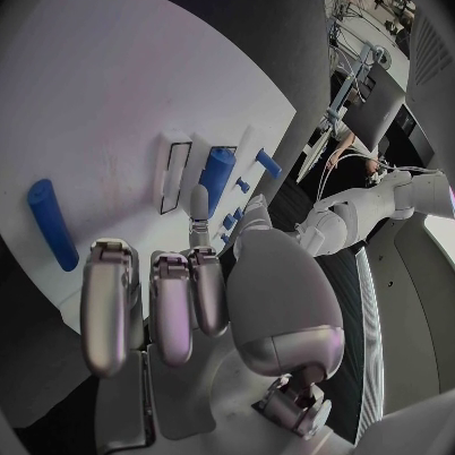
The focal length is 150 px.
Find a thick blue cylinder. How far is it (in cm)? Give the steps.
Location: (263, 157)
Opposite edges: (258, 153), (279, 174)
Apparent size = √((279 - 258)² + (174 - 153)²) = 30 px
True size ≈ 4.2 cm
Distance from the camera = focal length × true size / apparent size = 150 × 4.2 / 30 = 21.0 cm
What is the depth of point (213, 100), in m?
0.105
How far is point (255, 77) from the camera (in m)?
0.120
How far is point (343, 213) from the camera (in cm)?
30.3
